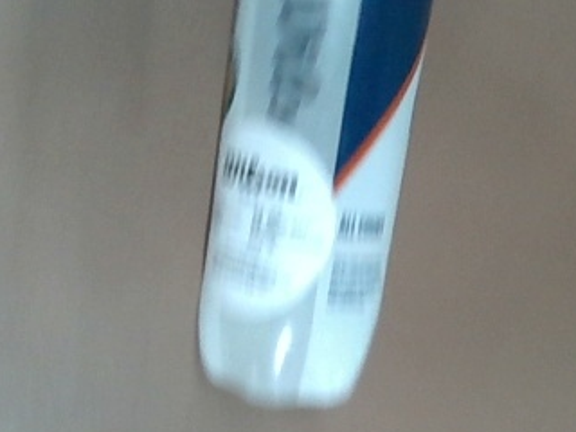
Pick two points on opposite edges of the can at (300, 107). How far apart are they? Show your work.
Physical size: about 7.0 cm
Edge pixels: (225, 97), (410, 123)
Size in pixels = sqrt((410 - 225)^2 + (123 - 97)^2) = 187 px
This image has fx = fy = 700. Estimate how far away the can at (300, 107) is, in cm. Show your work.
Distance from the camera = focal length * physical size / size in pixels = 700 * 7.0 / 187 = 26.2 cm
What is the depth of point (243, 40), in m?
0.25
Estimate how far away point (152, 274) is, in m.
0.31
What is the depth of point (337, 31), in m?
0.24
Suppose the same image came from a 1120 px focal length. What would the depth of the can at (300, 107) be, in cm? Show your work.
Distance from the camera = focal length * physical size / size in pixels = 1120 * 7.0 / 187 = 41.9 cm
